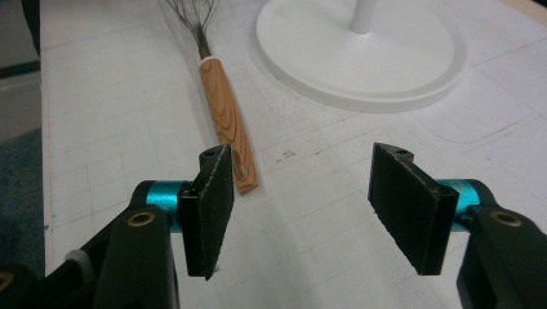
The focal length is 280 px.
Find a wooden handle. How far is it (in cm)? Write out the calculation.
Location: (222, 110)
Edge pixels: (216, 128), (241, 121)
Size in pixels = √((241 - 216)² + (128 - 121)²) = 26 px
True size ≈ 1.8 cm
Distance = focal length × true size / size in pixels = 280 × 1.8 / 26 = 19.4 cm
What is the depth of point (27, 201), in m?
0.262
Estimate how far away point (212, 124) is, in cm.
21.9
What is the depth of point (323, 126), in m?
0.220
